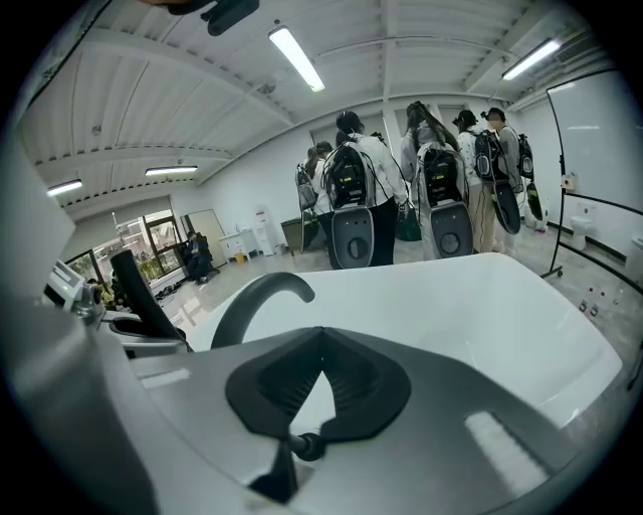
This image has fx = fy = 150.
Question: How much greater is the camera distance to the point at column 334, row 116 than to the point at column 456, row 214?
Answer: 160.8 cm.

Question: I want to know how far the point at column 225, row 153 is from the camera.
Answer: 286.3 cm.

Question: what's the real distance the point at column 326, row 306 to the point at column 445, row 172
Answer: 111.1 cm.

